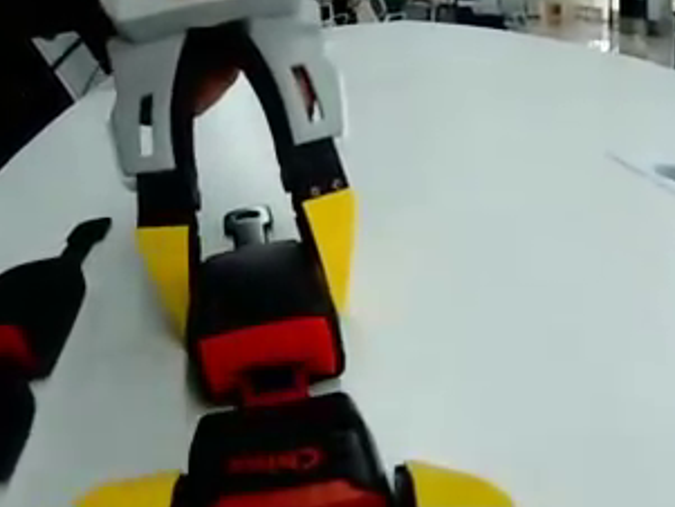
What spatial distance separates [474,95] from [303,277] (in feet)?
1.425

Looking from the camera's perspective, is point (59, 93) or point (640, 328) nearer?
point (640, 328)

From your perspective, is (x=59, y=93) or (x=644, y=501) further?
(x=59, y=93)

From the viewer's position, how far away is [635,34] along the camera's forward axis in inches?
183.85

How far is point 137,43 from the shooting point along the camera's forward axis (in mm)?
162

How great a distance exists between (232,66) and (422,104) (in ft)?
1.105

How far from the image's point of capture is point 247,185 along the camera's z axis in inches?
12.95

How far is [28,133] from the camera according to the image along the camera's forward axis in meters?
1.046

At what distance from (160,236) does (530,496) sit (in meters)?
0.159

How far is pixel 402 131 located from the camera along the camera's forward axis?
1.347ft

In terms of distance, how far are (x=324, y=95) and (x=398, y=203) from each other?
0.384ft

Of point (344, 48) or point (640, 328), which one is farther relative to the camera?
point (344, 48)

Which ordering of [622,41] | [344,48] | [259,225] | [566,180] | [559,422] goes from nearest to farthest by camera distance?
1. [559,422]
2. [259,225]
3. [566,180]
4. [344,48]
5. [622,41]

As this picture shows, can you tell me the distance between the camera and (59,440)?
0.460ft

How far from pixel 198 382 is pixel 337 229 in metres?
0.079

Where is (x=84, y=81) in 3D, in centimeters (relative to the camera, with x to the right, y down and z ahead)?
(-66.7, -47.1, 108.0)

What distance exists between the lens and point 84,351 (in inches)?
7.24

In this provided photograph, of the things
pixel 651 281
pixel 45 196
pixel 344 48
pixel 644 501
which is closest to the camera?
pixel 644 501

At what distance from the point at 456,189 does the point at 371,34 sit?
1022mm

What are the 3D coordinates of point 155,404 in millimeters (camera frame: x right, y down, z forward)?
(-65, 56, 157)

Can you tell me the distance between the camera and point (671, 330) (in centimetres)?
16.6

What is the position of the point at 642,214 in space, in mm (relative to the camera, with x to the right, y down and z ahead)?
(194, -25, 253)

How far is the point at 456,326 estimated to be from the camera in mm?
185
